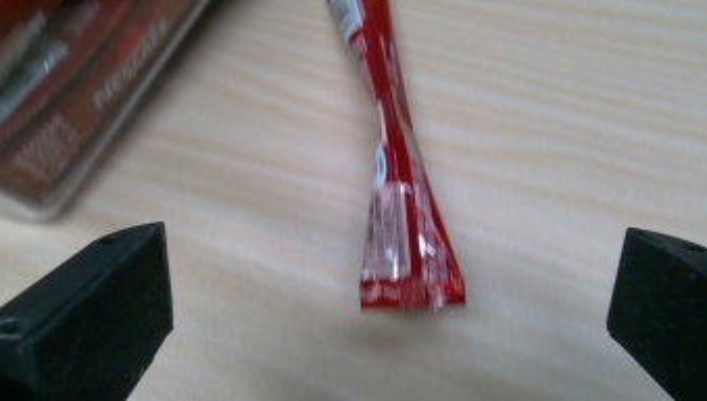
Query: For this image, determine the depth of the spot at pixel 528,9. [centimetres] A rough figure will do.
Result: Maybe 20 centimetres.
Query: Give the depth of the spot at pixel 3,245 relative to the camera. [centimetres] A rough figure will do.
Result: It's about 14 centimetres away.
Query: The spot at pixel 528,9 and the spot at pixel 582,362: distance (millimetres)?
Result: 145 millimetres
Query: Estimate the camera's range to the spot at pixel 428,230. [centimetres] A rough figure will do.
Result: The depth is 13 centimetres.
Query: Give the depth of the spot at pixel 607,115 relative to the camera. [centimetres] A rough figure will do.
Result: It's 17 centimetres away.
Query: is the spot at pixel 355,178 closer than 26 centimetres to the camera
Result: Yes
